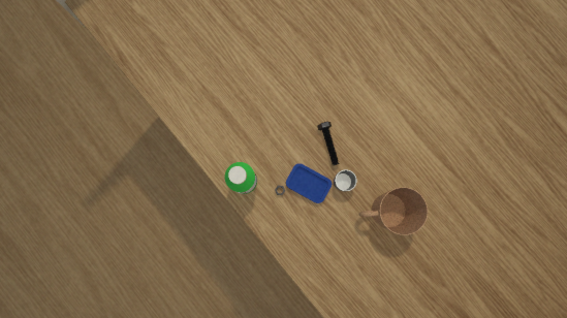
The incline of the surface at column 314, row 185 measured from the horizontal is 0 deg.
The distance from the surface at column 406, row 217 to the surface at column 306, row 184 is 21.2 centimeters.
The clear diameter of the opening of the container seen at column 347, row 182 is 3.9 centimeters.
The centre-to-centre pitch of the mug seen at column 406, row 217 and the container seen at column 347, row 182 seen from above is 11.1 centimeters.
